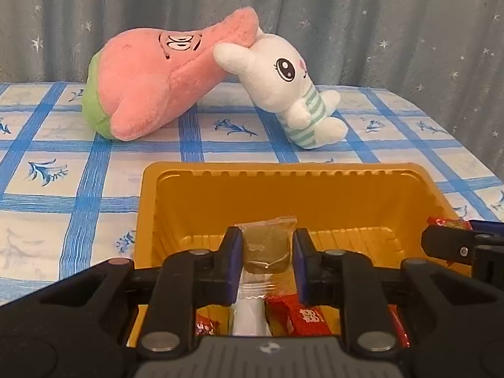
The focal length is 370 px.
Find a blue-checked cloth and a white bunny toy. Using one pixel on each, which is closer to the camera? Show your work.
Blue-checked cloth: pixel (24, 198), depth ≈ 32.6 cm
White bunny toy: pixel (272, 70), depth ≈ 41.5 cm
Depths: 32.6 < 41.5
Closer: blue-checked cloth
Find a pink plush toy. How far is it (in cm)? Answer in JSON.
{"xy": [148, 75], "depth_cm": 39.9}
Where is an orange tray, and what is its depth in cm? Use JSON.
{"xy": [370, 209], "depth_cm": 35.9}
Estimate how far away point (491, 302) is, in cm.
6.5
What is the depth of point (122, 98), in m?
0.382
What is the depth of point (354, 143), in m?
0.532
